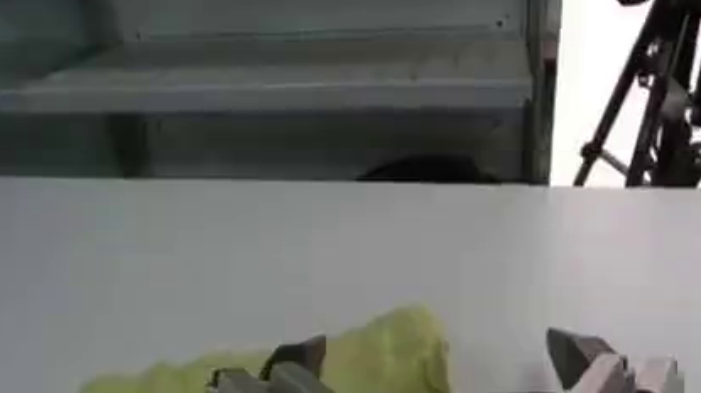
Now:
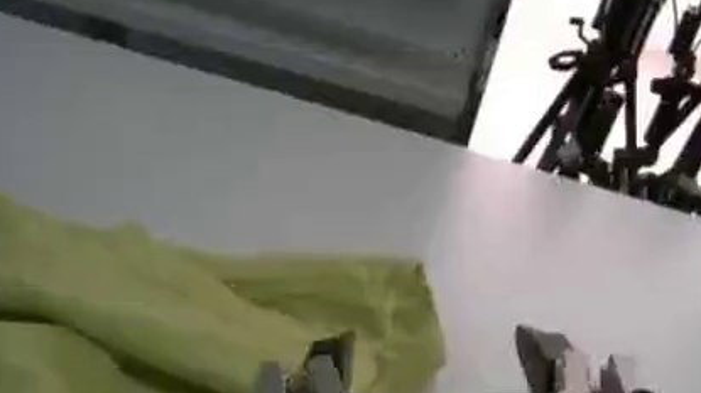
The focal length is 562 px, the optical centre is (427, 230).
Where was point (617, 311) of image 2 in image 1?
out of view
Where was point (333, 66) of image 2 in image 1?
[363, 88]
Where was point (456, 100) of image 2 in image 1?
[518, 85]
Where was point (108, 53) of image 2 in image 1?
[54, 193]
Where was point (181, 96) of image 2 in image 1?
[145, 243]
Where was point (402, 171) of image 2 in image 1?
[504, 282]
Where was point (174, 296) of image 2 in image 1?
out of view
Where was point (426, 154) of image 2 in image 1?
[528, 223]
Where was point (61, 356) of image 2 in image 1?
out of view
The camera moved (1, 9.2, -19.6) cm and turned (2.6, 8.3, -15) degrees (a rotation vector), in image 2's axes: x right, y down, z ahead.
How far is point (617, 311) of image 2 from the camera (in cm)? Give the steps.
Match in image 1: out of view, so can't triangulate
Depth by eye ≈ 36.1 cm
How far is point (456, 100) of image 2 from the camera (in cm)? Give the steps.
Match in image 1: (518, 85)
Lens distortion: small
Corrected for the turn = (518, 85) rotated by (-2.6, -8.3, 15) degrees = (466, 131)
Disparity in y = 131 - 100 = 31 px
Pixels from centre = 131 - 230 = -99 px
Depth = (focal length · move down - pixels from centre · move ahead) / disparity = (562 · 9.2 - (-99) · (-19.6)) / 31 = (5170.4 - 1940.4) / 31 = 3230 / 31 = 104.2 cm
